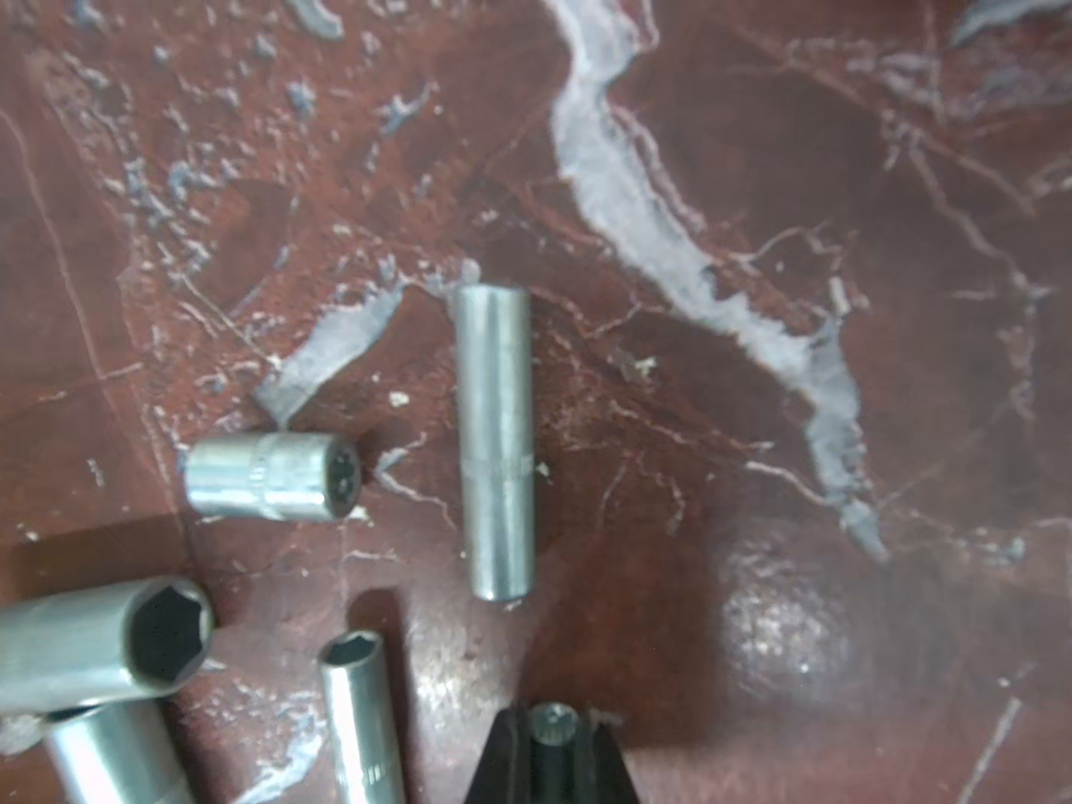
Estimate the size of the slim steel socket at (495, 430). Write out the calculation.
Physical size ≈ 4.7 cm
Edges: (492, 286), (500, 600)
Size in the image = √((500 - 492)² + (600 - 286)²) = 314 px
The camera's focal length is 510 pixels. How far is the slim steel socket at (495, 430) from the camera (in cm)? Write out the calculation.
Depth = focal length · physical size / size in the image = 510 · 4.7 / 314 = 7.6 cm
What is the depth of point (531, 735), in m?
0.09
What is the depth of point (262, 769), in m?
0.11
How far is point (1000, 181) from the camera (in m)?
0.07
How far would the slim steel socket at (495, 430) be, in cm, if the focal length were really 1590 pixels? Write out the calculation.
Depth = focal length · physical size / size in the image = 1590 · 4.7 / 314 = 23.8 cm
